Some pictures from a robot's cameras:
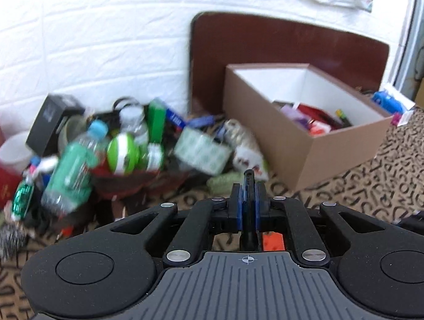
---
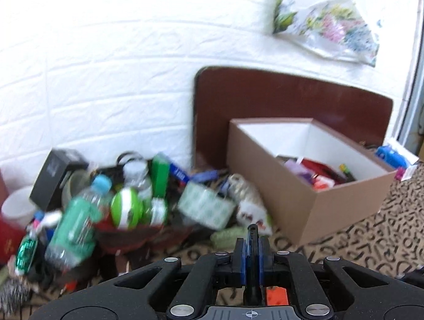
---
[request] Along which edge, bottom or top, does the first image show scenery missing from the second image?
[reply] Bottom.
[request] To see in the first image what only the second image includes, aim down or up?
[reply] Up.
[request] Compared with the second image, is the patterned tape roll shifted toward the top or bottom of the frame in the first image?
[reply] Top.
